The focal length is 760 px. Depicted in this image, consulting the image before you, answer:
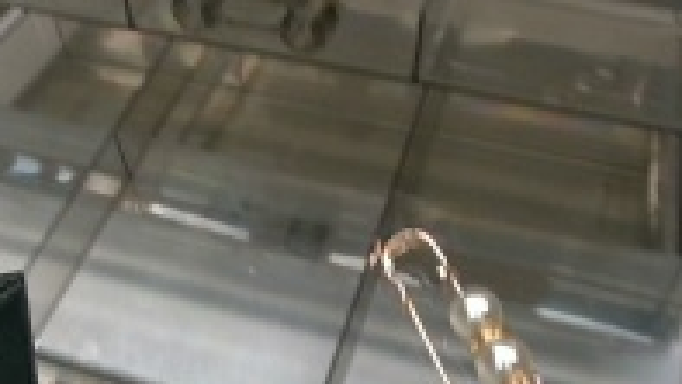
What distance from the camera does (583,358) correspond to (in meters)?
0.20

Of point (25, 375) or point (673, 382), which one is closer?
point (25, 375)

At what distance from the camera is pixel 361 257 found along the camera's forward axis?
0.715ft

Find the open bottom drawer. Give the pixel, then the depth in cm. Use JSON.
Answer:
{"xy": [192, 285], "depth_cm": 22.0}

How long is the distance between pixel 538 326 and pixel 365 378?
52 millimetres

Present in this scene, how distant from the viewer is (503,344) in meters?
0.16

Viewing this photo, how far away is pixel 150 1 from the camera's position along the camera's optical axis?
0.18 m

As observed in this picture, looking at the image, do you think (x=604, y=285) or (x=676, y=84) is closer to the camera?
(x=676, y=84)

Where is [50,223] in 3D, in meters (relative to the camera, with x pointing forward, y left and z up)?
(0.237, 0.093, -0.010)

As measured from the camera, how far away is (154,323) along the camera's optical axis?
0.21m

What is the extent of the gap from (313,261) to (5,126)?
10.2 cm

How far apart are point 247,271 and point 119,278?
0.126 ft

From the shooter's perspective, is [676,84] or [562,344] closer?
[676,84]

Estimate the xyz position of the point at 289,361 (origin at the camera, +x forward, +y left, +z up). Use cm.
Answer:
(20.3, 1.4, -4.7)

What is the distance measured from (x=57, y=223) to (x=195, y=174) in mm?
56

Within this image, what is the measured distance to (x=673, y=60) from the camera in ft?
0.51

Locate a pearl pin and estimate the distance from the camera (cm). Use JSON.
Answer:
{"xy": [486, 368], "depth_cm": 16.1}

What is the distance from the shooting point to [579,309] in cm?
21.2

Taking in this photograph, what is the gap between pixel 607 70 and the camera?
160 mm
